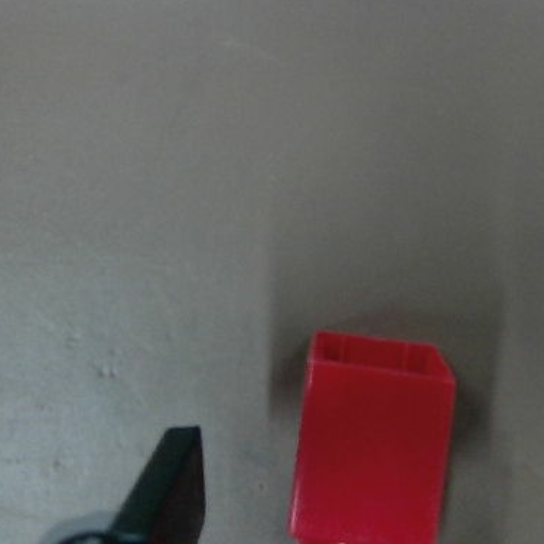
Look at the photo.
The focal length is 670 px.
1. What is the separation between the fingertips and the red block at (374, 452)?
about 0.9 in
